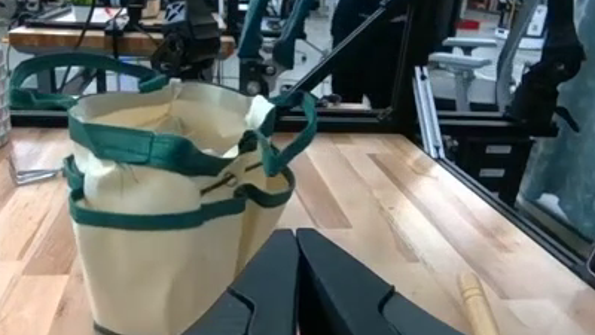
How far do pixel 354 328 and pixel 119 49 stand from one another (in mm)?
1785

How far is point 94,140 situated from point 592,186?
7.629ft

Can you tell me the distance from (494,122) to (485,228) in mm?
380

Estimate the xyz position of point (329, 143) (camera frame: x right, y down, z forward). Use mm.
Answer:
(47, -37, 754)

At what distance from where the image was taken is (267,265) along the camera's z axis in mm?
83

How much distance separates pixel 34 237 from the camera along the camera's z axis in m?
0.42

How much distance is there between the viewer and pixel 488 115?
892mm

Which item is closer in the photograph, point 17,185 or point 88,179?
point 88,179

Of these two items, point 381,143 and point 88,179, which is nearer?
point 88,179

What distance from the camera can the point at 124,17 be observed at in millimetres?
1787

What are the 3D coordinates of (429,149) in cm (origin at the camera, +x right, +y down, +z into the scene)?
(19.5, -2.7, 74.8)

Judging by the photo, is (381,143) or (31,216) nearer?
(31,216)

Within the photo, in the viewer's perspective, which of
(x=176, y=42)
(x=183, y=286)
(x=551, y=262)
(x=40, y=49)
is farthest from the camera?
(x=40, y=49)

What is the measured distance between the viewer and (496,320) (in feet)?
1.28

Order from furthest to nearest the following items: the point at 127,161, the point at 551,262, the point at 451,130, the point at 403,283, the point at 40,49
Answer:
1. the point at 40,49
2. the point at 451,130
3. the point at 551,262
4. the point at 403,283
5. the point at 127,161

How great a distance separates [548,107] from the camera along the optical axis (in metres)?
0.88

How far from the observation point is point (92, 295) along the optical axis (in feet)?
1.01

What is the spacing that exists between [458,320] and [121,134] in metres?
0.29

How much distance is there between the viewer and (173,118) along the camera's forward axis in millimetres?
349

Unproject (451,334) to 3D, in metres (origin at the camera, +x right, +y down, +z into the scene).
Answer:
(0.020, 0.021, 0.064)

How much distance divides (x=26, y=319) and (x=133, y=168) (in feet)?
0.55

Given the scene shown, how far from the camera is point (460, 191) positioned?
62.5 centimetres

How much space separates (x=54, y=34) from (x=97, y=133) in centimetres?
162.3
